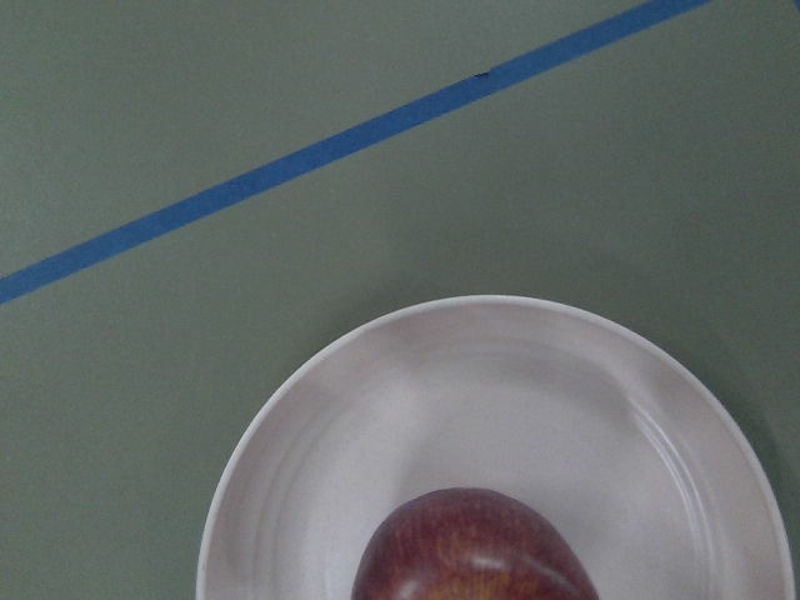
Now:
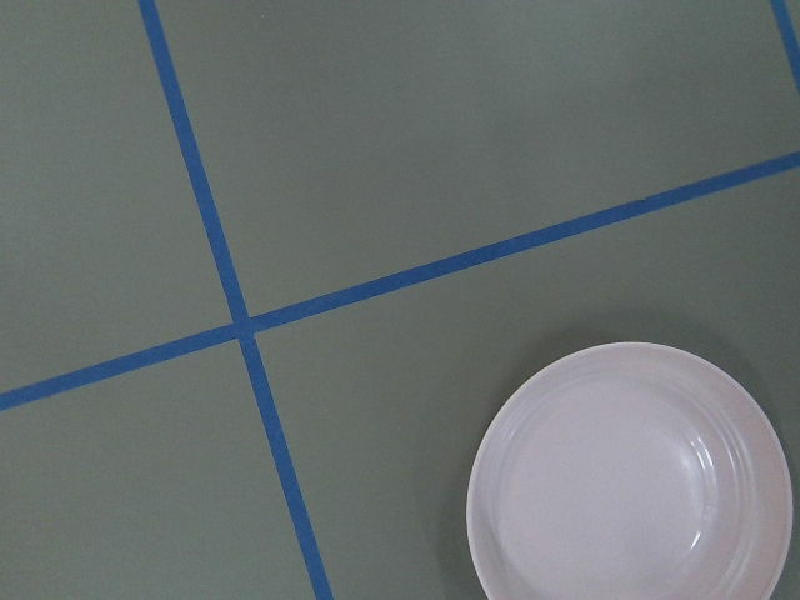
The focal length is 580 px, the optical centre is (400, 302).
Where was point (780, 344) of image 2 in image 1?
[743, 278]
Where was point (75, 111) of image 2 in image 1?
out of view
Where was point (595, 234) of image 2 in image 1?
[409, 136]
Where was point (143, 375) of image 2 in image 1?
out of view
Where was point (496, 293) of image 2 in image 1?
[258, 246]
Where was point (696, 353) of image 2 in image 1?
[597, 307]
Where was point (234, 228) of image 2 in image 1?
out of view
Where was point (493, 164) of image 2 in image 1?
[237, 49]
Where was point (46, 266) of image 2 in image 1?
out of view
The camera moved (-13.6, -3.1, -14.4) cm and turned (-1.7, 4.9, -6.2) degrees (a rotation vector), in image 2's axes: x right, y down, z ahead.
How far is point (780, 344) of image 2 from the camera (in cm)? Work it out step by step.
In image 1: (743, 278)
Lens distortion: small
Corrected for the turn = (743, 278) rotated by (1.7, -4.9, 6.2) degrees = (681, 295)
Parallax in x = 681 − 780 = -99 px
Pixels from centre = 681 − 400 = 281 px
Depth = (focal length × move right − pixels from centre × move ahead) ÷ parallax = (580 × (-13.6) − 281 × (-14.4)) ÷ (-99) = (-7888 − (-4046.4)) ÷ (-99) = -3841.6 ÷ (-99) = 38.8 cm
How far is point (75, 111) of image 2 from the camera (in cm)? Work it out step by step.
In image 1: out of view, so can't triangulate
Depth by eye ≈ 36.2 cm
